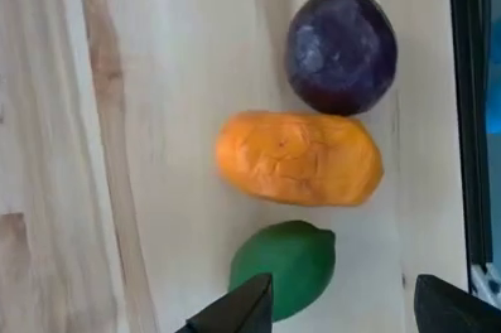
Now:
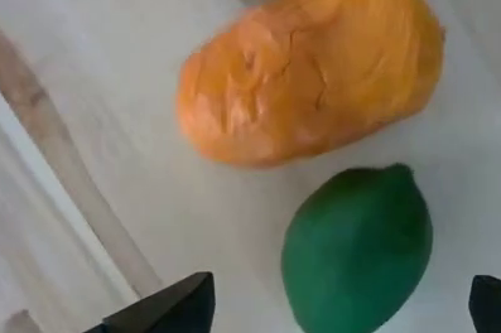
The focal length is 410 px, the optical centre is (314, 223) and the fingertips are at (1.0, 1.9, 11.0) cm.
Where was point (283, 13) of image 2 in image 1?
[312, 128]
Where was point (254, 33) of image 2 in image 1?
[293, 130]
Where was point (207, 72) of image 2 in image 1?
[256, 135]
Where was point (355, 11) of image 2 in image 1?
[348, 146]
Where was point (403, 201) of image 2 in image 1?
[325, 252]
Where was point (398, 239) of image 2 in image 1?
[314, 271]
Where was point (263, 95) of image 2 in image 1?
[281, 164]
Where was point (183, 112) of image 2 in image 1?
[227, 147]
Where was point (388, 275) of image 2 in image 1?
[301, 289]
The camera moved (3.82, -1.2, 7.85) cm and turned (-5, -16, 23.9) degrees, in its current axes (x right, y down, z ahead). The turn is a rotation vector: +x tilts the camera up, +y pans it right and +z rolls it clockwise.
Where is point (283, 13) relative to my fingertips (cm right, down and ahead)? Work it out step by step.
Match in image 1: (312, 128)
Lens distortion: small
Without the rotation = (312, 128) rotated by (5, 16, -23.9) degrees = (378, 73)
Disparity in x = 378 − 283 = 95 px
Pixels from centre = 378 − 314 = 64 px
Depth = (focal length × move right − pixels from centre × move ahead) ÷ disparity = (410 × 3.82 − 64 × 7.85) ÷ 95 = (1566.2 − 502.4) ÷ 95 = 1063.8 ÷ 95 = 11.2 cm
Right of the camera = (x − centre x) × depth ÷ focal length = (283 − 314) × 11.2 ÷ 410 = -0.8 cm
Down from the camera = (y − centre y) × depth ÷ focal length = (13 − 223) × 11.2 ÷ 410 = -5.7 cm
Offset = (right, down, depth) − fingertips = (-0.8, -5.7, 11.2) − (1.0, 1.9, 11.0) = (-1.8, -7.6, 0.2) cm
Between the fingers? no
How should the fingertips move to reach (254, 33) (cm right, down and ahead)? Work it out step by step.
Match in image 1: (293, 130)
Lens distortion: small
Without the rotation = (293, 130) rotated by (5, 16, -23.9) degrees = (361, 84)
Disparity in x = 361 − 254 = 107 px
Pixels from centre = 361 − 314 = 47 px
Depth = (focal length × move right − pixels from centre × move ahead) ÷ disparity = (410 × 3.82 − 47 × 7.85) ÷ 107 = (1566.2 − 368.95) ÷ 107 = 1197.25 ÷ 107 = 11.2 cm
Right of the camera = (x − centre x) × depth ÷ focal length = (254 − 314) × 11.2 ÷ 410 = -1.6 cm
Down from the camera = (y − centre y) × depth ÷ focal length = (33 − 223) × 11.2 ÷ 410 = -5.2 cm
Offset = (right, down, depth) − fingertips = (-1.6, -5.2, 11.2) − (1.0, 1.9, 11.0) = (-2.6, -7.1, 0.2) cm
Between the fingers? no
